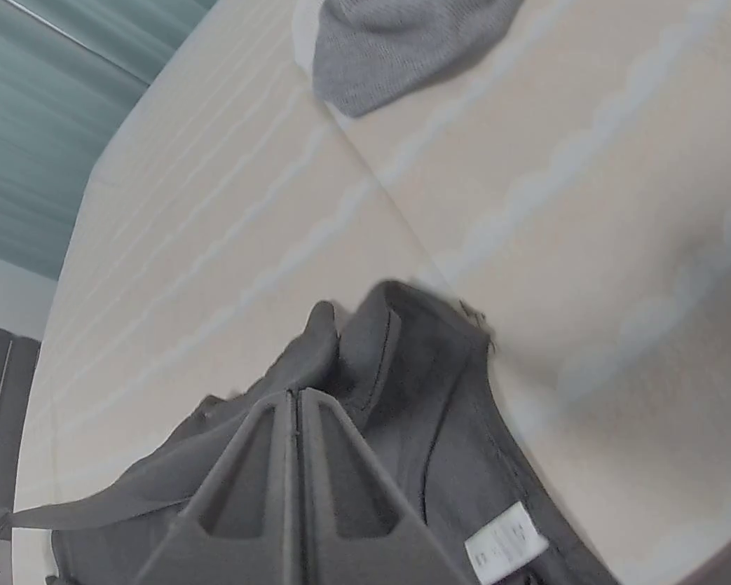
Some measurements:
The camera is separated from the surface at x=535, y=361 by 15.0 cm.
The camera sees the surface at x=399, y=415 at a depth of 17.3 cm.
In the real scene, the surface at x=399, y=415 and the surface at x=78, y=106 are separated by 173.1 cm, point to point.
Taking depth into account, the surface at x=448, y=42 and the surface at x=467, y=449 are 20.9 cm apart.
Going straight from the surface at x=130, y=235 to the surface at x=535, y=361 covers 57.2 cm.
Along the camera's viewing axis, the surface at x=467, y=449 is 15.2 cm out.
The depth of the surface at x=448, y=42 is 18.0 cm.
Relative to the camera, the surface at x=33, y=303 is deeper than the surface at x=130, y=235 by 128.8 cm.
